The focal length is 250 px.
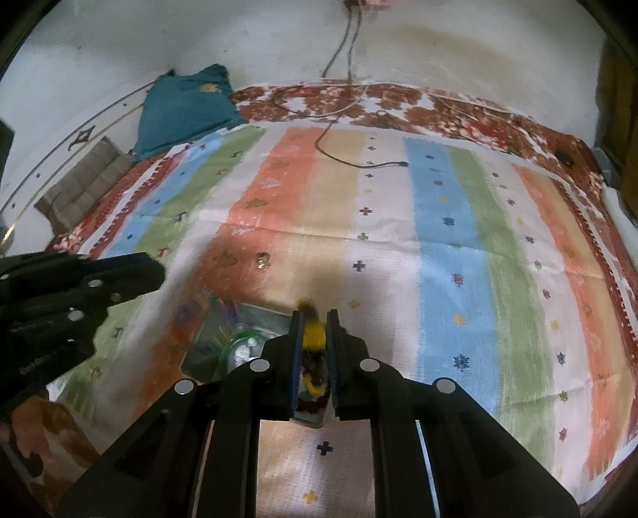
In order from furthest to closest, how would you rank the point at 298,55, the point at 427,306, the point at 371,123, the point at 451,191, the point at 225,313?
1. the point at 298,55
2. the point at 371,123
3. the point at 451,191
4. the point at 427,306
5. the point at 225,313

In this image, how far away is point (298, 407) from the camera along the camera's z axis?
21.4 cm

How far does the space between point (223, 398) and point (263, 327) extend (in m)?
0.208

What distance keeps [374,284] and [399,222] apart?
0.415 ft

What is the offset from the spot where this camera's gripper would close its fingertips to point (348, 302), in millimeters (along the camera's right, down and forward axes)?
(36, 15, 168)

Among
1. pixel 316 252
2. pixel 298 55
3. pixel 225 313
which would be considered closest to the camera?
pixel 225 313

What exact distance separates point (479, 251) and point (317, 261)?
0.254 meters

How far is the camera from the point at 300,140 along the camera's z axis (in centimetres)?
56.9

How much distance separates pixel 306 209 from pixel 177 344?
0.954ft

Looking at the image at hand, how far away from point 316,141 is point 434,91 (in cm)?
58.4

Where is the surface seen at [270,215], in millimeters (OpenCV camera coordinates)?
(-81, -77, 402)

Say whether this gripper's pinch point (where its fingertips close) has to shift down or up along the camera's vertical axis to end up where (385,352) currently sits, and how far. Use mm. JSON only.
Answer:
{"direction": "down", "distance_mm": 65}

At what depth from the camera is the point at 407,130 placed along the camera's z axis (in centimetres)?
60.4

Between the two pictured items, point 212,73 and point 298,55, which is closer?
point 298,55

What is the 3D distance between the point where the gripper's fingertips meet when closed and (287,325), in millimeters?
118

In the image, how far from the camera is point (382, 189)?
430mm

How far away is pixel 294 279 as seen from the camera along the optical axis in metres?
0.324

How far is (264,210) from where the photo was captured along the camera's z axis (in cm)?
41.0

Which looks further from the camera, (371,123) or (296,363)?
(371,123)

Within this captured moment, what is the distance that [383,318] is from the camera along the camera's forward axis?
279 mm

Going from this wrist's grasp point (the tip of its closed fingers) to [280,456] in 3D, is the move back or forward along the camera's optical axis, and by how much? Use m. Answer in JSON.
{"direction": "forward", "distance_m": 0.054}

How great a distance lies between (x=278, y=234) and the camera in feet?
1.227

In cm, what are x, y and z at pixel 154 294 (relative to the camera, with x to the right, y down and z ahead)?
(-24.9, 5.1, 30.9)

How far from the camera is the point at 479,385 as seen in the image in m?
0.211

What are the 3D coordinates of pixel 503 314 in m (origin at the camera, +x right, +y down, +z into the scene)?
(0.255, 0.074, 0.262)

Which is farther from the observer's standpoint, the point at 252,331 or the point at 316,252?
the point at 316,252

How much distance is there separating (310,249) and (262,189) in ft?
0.598
